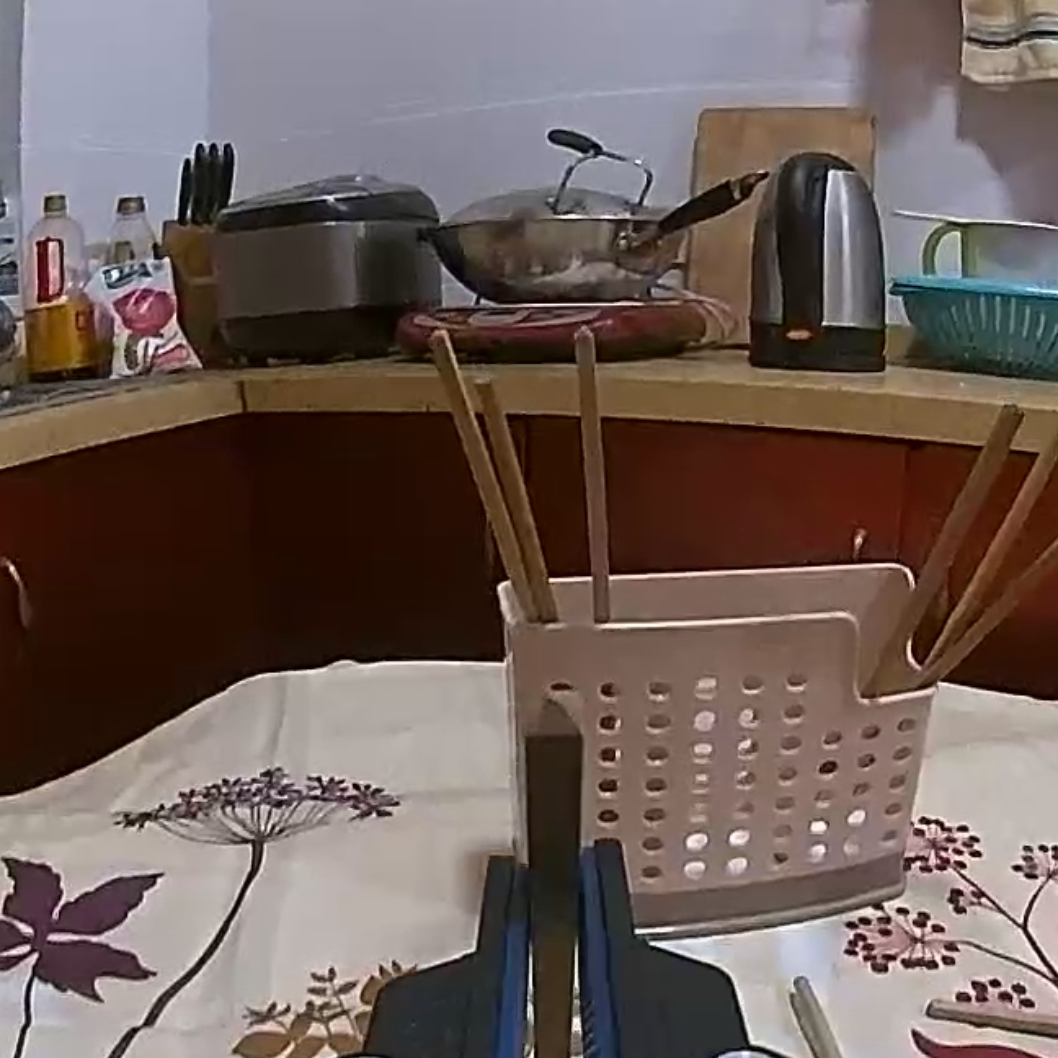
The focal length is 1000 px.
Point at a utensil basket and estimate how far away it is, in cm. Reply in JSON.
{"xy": [755, 792], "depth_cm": 40.6}
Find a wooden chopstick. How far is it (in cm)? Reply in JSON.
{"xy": [954, 1014], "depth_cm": 36.1}
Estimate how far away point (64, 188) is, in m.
1.38
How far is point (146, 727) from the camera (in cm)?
98.9
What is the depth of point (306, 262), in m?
1.14
